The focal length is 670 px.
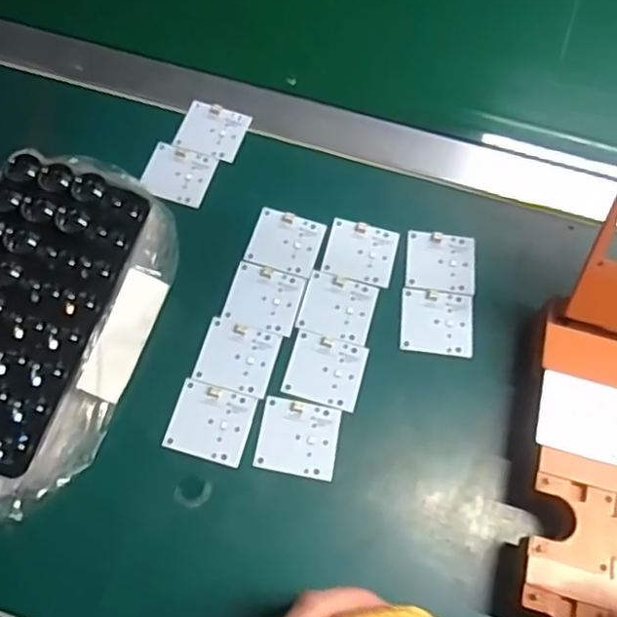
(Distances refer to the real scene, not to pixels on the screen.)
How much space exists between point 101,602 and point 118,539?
0.034 metres

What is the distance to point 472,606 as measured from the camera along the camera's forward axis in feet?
1.254

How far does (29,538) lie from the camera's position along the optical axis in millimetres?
381

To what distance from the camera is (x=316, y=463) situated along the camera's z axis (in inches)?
15.88

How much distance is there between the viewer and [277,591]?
1.224ft

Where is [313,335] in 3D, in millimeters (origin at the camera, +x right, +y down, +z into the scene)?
(3, 18, 435)

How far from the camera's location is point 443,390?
43.1cm

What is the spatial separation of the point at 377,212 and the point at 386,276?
0.053m

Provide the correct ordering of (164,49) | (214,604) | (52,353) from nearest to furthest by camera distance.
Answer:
(214,604)
(52,353)
(164,49)

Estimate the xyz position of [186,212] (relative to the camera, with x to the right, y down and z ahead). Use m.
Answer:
(-0.085, -0.067, 0.461)

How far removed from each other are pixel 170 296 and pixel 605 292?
0.265 meters

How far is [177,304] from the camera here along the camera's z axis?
1.413 feet

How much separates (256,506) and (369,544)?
0.069 m

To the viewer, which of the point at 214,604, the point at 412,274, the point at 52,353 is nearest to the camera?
the point at 214,604

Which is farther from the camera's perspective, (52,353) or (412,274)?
(412,274)

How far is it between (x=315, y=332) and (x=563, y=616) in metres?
0.208

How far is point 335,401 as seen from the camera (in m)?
0.420

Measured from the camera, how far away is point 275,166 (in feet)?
1.590

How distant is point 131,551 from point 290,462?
0.103 meters

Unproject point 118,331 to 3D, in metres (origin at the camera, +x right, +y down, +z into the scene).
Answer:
(-0.114, 0.014, 0.400)

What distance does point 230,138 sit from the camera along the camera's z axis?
19.21 inches

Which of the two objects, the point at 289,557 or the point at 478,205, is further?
the point at 478,205

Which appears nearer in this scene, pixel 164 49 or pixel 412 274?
pixel 412 274
